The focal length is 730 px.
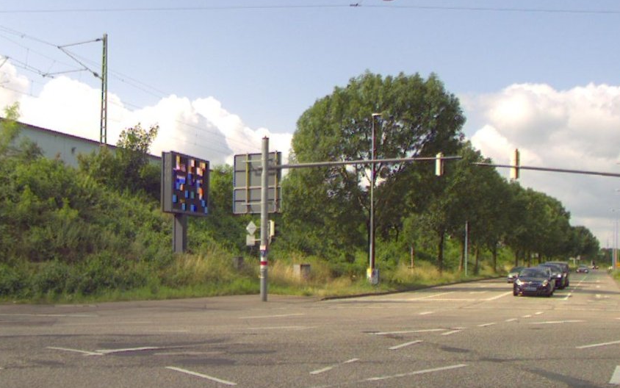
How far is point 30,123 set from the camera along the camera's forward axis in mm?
72776

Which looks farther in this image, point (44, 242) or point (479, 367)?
point (44, 242)

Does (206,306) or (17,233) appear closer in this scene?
(206,306)

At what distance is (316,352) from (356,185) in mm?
34783

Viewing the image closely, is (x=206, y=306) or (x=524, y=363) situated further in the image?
(x=206, y=306)

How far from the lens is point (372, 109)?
148 feet

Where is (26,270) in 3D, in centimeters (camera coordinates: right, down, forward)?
(-1066, 274, 2613)

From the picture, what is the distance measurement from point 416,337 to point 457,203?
187 ft

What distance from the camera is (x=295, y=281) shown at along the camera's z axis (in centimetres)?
3868

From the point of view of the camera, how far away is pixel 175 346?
1107cm

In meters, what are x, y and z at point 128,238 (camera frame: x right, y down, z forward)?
(-8.23, 1.89, 32.38)

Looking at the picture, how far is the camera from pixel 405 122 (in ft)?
148

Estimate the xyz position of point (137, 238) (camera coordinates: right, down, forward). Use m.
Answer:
(-7.82, 1.90, 32.46)

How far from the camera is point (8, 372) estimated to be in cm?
799

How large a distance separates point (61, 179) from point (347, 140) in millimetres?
19093

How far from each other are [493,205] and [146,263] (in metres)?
56.8

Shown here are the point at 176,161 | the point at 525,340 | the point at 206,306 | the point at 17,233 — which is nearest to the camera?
the point at 525,340

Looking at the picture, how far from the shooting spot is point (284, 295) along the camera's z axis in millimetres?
31976

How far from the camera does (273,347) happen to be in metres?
11.1

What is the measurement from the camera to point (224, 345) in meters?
11.3

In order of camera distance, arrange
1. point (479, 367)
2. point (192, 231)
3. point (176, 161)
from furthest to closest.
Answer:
point (192, 231) > point (176, 161) > point (479, 367)

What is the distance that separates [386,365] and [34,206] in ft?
79.6

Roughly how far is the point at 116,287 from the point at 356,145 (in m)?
21.5
